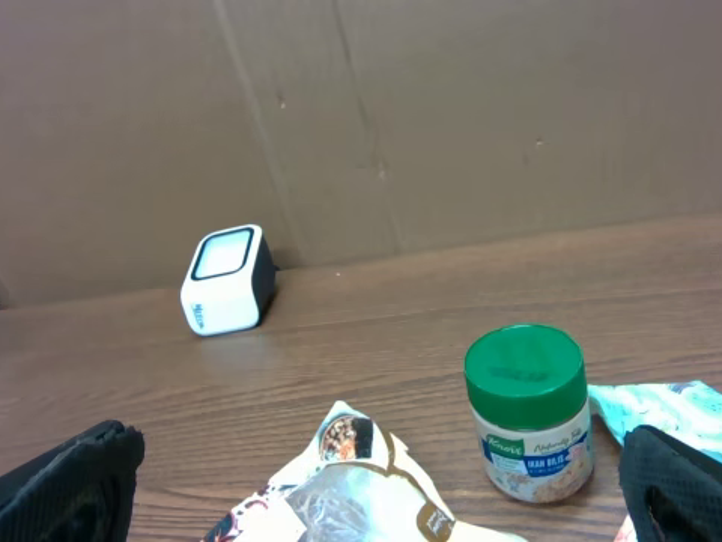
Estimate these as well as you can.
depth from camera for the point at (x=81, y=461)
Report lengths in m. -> 0.08 m.
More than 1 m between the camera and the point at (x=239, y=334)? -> No.
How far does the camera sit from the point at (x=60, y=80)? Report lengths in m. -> 0.69 m.
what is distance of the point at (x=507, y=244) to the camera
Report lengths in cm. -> 60 cm.
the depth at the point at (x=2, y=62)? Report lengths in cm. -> 70 cm.
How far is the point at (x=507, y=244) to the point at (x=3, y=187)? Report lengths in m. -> 0.80 m.
